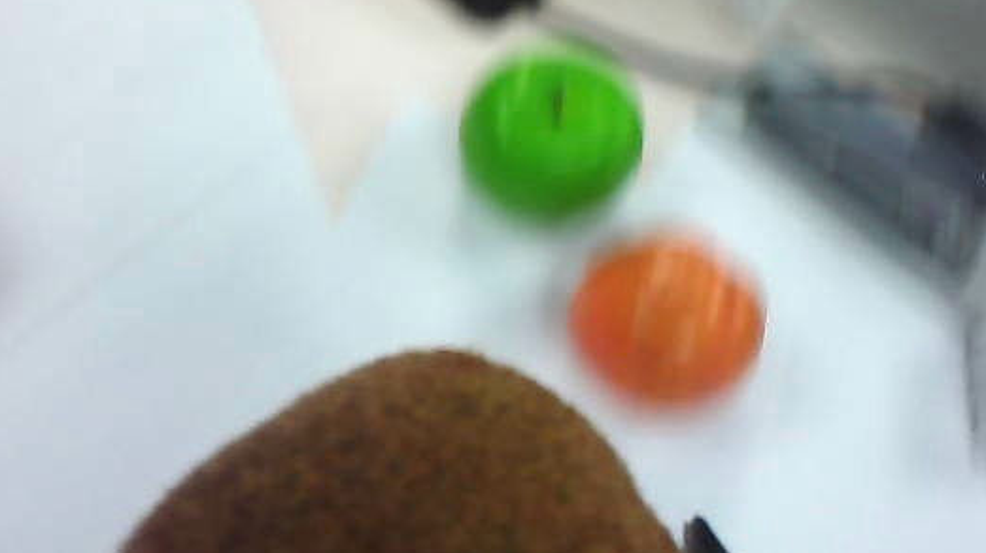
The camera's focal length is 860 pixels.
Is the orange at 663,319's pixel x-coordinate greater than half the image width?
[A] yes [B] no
A
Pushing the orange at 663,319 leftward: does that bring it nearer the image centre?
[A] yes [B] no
A
